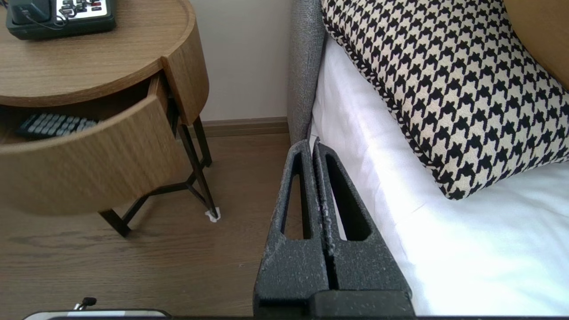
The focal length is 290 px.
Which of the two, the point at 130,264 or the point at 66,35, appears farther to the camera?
the point at 130,264

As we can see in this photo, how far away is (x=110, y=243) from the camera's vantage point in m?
0.99

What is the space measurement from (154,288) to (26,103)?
0.71 meters

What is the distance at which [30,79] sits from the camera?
38.4 cm

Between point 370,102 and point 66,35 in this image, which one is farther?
point 66,35

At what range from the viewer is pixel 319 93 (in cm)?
54.2

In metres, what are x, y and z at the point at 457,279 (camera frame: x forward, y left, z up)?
(0.209, -0.126, -0.086)

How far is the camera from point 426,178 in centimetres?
25.1

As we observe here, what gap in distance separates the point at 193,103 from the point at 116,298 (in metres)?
0.73

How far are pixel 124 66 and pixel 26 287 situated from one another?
92.6 centimetres

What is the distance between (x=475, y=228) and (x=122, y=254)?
3.435ft

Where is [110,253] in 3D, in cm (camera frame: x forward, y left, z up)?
(97.0, 59.5, -30.7)

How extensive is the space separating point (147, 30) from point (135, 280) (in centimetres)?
78.0

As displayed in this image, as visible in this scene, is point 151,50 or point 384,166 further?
point 151,50

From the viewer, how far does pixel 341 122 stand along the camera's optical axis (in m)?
0.37

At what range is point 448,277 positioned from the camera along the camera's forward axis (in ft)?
0.69

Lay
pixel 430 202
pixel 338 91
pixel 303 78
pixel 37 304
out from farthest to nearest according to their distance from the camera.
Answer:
pixel 37 304 > pixel 303 78 > pixel 338 91 > pixel 430 202

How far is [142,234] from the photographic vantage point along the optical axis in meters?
1.01

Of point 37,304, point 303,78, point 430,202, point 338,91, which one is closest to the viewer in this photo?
point 430,202

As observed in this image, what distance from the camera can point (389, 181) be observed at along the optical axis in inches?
10.19

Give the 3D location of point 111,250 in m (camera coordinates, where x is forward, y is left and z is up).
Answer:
(0.977, 0.596, -0.299)

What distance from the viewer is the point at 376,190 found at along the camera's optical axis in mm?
269

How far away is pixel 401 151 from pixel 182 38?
0.38 meters
